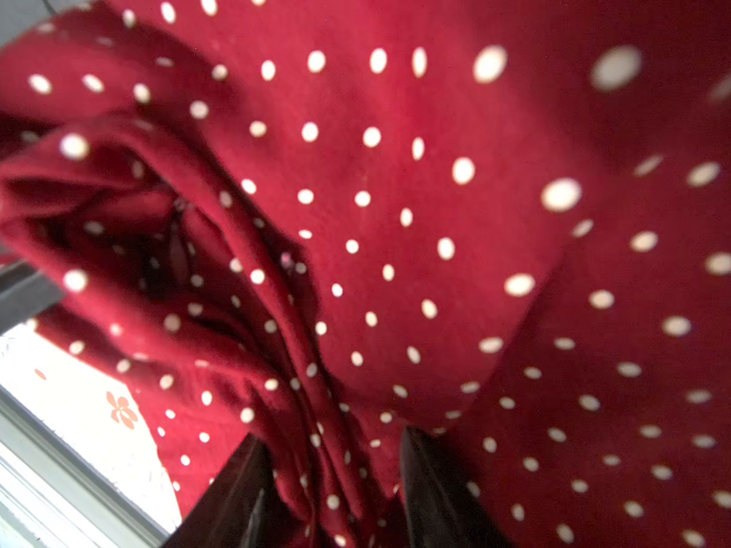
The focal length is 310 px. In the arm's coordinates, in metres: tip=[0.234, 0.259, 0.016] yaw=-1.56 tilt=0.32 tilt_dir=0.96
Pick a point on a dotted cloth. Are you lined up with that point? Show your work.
Dotted cloth: pixel (365, 218)
Where the gripper would land: (345, 446)
Error right in the image ≈ 0.005 m
Error up in the image ≈ 0.066 m
Image right, in the arm's axes = (cos(yaw), sin(yaw)) = (cos(-1.56), sin(-1.56)) = (0.011, -1.000)
Image up, in the arm's axes = (-sin(yaw), cos(yaw)) = (1.000, 0.011)
Move = error right × image right + error up × image up = 0.005 × (0.011, -1.000) + 0.066 × (1.000, 0.011) = (0.066, -0.004) m
Goal = tip + move = (0.234, 0.259) + (0.066, -0.004) = (0.300, 0.255) m
Distance to move = √(0.066² + (-0.004)²) = 0.066 m
Lined up (within 0.02 m)? 0.066 ≥ 0.02, so no
